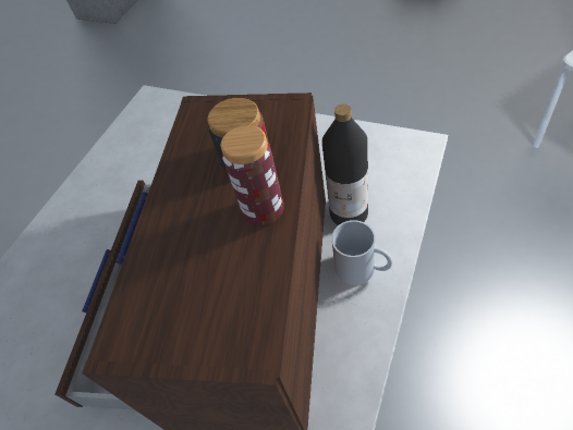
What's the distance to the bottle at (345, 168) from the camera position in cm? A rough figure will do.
91

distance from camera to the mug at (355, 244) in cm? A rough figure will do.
101

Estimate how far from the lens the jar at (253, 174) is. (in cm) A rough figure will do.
62

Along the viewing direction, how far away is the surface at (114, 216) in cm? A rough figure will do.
119

